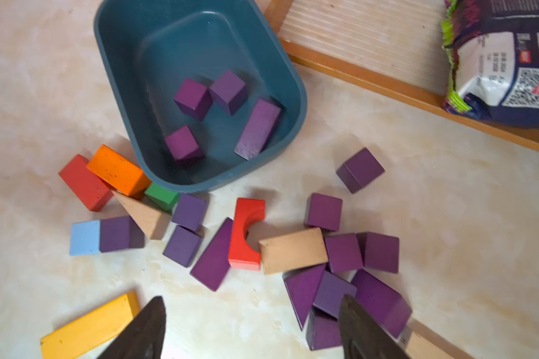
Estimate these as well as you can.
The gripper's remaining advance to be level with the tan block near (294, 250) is 10.9cm.
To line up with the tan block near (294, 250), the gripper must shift right.
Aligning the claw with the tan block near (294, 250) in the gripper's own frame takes 4.0cm right and 7.2cm down.
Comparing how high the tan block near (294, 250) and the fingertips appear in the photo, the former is higher.
